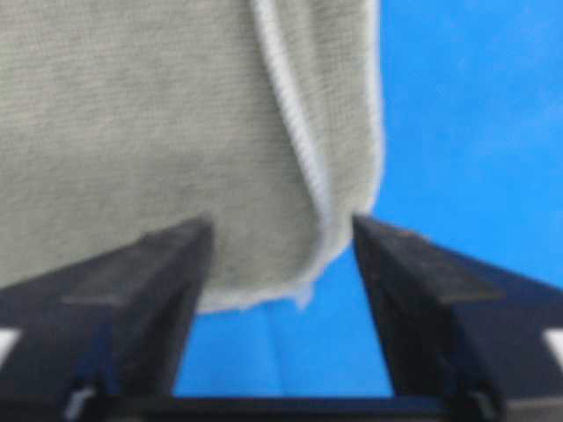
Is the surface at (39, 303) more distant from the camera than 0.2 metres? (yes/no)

no

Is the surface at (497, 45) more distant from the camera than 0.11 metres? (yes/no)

yes

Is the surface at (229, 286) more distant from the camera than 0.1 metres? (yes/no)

yes

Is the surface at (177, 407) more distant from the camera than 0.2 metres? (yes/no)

no

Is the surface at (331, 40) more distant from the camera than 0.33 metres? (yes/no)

no

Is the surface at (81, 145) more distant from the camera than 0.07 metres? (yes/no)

yes

